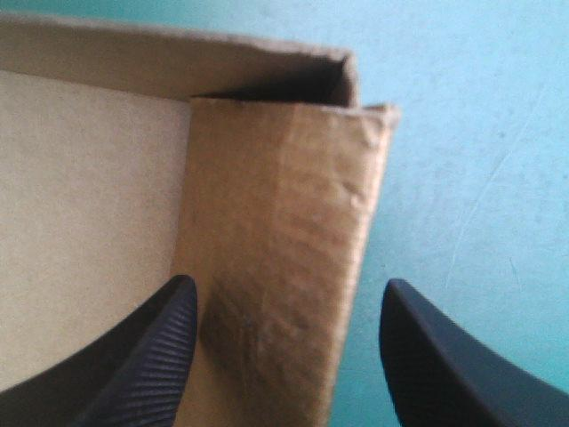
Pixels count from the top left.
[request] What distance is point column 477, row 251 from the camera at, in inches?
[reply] Approximately 7.3 inches
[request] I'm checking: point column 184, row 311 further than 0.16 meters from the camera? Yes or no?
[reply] No
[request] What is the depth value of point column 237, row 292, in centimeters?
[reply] Approximately 11.6 centimeters
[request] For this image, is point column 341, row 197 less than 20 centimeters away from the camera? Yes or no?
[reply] Yes
